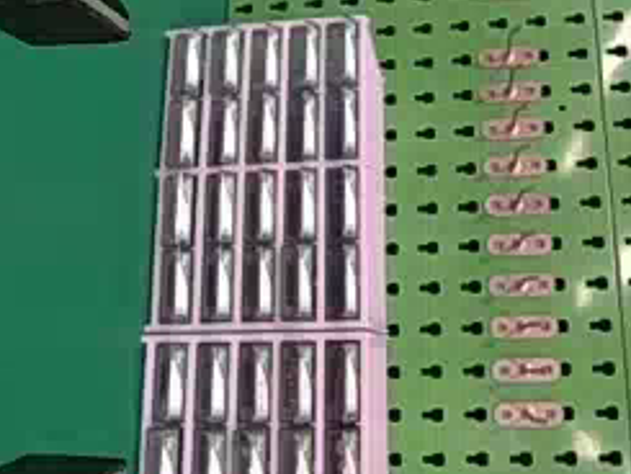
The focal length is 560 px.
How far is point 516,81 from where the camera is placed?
2.263ft

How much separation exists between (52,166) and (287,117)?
0.730ft

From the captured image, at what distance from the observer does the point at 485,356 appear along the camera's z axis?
2.065 ft

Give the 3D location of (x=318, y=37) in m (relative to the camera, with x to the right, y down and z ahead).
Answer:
(0.005, -0.209, 0.593)

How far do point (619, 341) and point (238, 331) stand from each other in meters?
0.426

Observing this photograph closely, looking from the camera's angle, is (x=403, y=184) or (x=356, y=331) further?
(x=403, y=184)

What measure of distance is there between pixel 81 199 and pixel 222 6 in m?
0.420

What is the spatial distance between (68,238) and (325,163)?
0.235m

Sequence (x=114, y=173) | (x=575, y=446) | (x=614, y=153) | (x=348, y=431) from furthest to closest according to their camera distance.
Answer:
(x=614, y=153)
(x=575, y=446)
(x=114, y=173)
(x=348, y=431)

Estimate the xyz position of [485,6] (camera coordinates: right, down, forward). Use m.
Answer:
(0.227, -0.308, 0.721)

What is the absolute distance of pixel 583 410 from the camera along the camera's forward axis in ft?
1.940

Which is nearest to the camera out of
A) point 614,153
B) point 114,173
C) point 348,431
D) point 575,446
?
point 348,431

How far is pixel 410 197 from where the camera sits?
692mm

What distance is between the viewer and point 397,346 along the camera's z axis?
25.87 inches

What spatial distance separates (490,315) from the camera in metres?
0.638

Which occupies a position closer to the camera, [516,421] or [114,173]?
[114,173]

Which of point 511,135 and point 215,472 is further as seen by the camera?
point 511,135

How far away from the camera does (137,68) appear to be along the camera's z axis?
58.2 centimetres

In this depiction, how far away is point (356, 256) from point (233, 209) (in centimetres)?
13.6

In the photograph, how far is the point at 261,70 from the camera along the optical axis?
23.83 inches

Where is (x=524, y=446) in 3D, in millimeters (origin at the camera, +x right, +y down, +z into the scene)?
(237, 239, 599)

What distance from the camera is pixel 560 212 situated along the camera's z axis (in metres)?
0.642

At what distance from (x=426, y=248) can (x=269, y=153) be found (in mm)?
240
